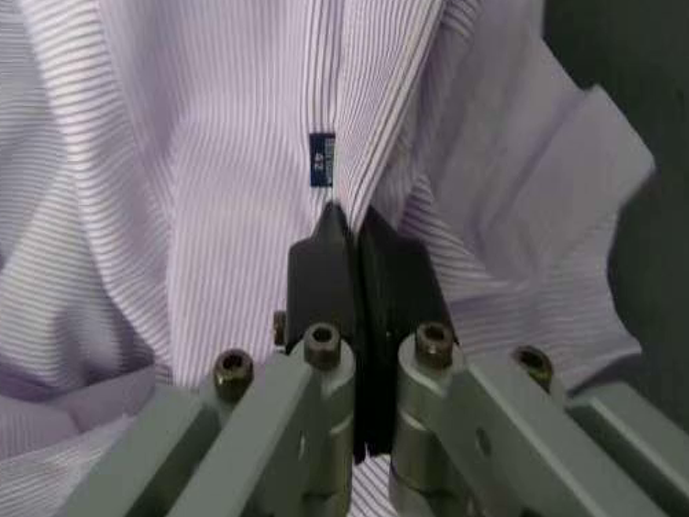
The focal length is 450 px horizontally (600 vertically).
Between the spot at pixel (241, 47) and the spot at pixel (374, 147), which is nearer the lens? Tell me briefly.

The spot at pixel (374, 147), by the look of it.

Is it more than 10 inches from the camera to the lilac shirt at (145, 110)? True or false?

False

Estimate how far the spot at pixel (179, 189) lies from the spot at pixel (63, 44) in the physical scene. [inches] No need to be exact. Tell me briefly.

approx 2 inches

